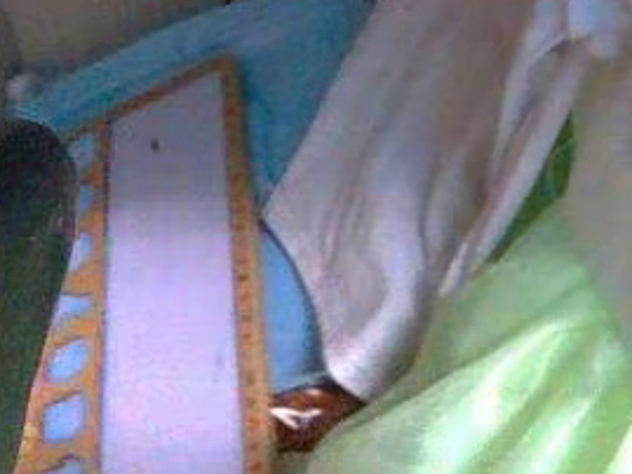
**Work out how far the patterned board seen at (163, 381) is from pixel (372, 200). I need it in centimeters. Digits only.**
13.4

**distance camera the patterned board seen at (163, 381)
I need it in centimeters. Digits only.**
47.5

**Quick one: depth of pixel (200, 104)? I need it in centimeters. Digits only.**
53.2

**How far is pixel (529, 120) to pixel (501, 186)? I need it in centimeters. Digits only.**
3.2

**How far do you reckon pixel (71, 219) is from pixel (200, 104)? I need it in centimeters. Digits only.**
43.5

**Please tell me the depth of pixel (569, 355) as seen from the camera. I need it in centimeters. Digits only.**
32.5

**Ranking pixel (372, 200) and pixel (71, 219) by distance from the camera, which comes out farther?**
pixel (372, 200)

